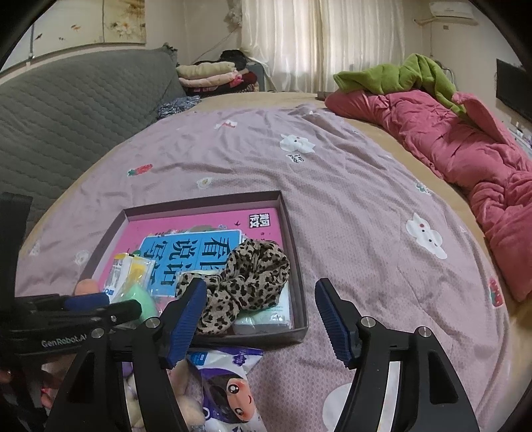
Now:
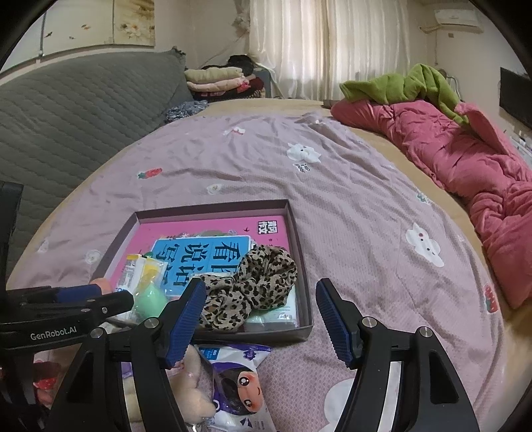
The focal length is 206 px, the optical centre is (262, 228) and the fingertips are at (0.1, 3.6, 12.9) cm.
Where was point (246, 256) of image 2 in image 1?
[234, 252]
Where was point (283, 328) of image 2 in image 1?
[275, 330]
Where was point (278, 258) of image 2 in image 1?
[268, 253]
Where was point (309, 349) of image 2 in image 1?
[305, 351]
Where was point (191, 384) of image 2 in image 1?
[180, 390]
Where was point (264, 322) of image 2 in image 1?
[255, 324]
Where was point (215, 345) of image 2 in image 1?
[203, 349]
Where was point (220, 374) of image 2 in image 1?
[208, 380]
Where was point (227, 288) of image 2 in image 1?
[213, 287]
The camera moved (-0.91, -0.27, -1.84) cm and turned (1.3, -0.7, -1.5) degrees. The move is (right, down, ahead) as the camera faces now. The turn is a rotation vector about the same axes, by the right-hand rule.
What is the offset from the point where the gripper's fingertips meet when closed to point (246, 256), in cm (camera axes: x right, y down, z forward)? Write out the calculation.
In image 1: (234, 252)
Lens distortion: too large to triangulate
Estimated depth ≈ 21.4 cm
Right of the camera = (x - centre x) × depth / focal length = (246 - 262) × 21.4 / 206 = -1.7 cm
Down from the camera = (y - centre y) × depth / focal length = (256 - 228) × 21.4 / 206 = 2.9 cm
From the fingertips = (right, down, depth) - fingertips = (-1.7, 2.9, 21.4) - (0.1, 3.6, 12.9) = (-1.8, -0.7, 8.5) cm
Would closing now pinch that exact spot? no
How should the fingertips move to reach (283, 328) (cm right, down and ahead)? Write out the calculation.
In image 1: (275, 330)
Lens distortion: small
With the camera's turn undone = (275, 330) rotated by (-1.3, 0.7, 1.5) degrees = (275, 336)
Shift in x = 275 - 283 = -8 px, too small to triangulate
Estimated depth ≈ 18.2 cm
Right of the camera ≈ 2.0 cm
Down from the camera ≈ 9.7 cm
From the fingertips = (right, down, depth) - fingertips = (2.0, 9.7, 18.2) - (0.1, 3.6, 12.9) = (1.9, 6.1, 5.3) cm
Would closing now pinch that exact spot? no
